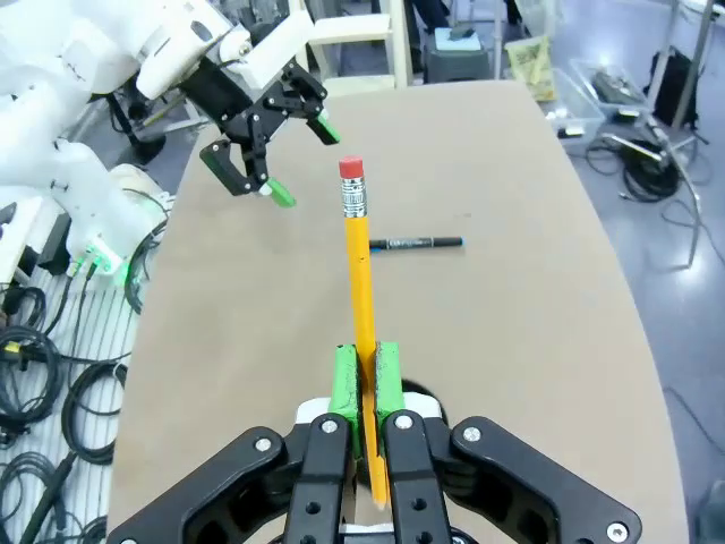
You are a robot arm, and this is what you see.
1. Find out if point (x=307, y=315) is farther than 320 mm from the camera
yep
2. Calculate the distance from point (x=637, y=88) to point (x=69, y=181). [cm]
242.5 cm
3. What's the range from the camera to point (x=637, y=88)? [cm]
168.8 cm
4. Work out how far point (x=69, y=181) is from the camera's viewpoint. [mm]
547 mm
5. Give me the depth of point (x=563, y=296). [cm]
40.5 cm
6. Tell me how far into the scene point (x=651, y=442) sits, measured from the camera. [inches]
12.0 in
